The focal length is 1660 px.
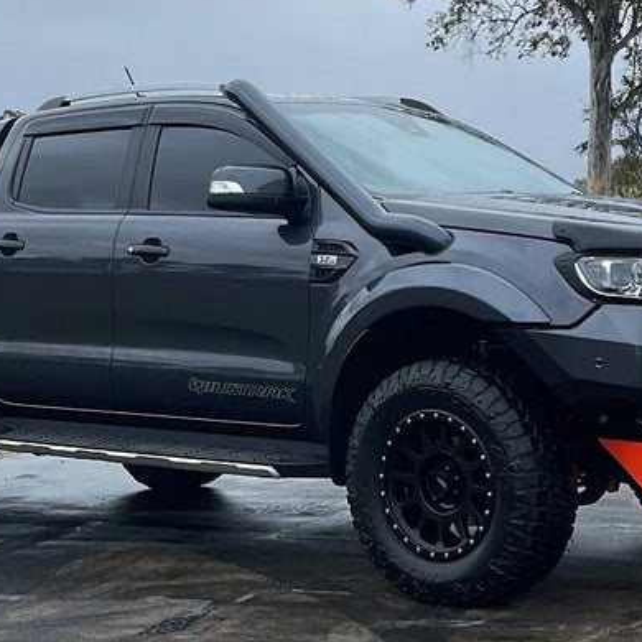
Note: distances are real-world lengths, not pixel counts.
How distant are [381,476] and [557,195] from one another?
151cm

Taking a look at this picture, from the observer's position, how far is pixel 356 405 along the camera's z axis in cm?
613

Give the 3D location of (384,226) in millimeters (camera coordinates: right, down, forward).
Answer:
(224, -335, 5873)

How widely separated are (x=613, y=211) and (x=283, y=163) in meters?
1.28

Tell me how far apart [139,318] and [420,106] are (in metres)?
1.77

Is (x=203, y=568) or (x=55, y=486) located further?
(x=55, y=486)

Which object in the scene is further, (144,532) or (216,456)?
(144,532)

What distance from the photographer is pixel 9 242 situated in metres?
7.14

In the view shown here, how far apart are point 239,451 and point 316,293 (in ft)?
2.38

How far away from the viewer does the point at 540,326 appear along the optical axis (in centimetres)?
545

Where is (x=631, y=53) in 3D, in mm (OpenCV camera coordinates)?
(7781, -6705, 41458)

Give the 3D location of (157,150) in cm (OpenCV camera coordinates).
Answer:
(-67, -70, 684)

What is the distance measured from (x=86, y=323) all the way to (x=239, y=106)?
109 cm

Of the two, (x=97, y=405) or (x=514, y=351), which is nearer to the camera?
(x=514, y=351)

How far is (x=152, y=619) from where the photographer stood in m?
5.76

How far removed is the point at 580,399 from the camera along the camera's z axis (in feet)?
17.8

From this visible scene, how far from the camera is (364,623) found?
5624mm

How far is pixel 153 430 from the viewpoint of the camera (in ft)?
21.8

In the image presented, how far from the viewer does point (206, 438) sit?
255 inches

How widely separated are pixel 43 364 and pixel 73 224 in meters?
0.60

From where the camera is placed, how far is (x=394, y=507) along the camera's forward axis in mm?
5813

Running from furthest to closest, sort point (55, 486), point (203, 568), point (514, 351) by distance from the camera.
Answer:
point (55, 486) → point (203, 568) → point (514, 351)

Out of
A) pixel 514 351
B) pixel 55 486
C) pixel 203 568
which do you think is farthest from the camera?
pixel 55 486
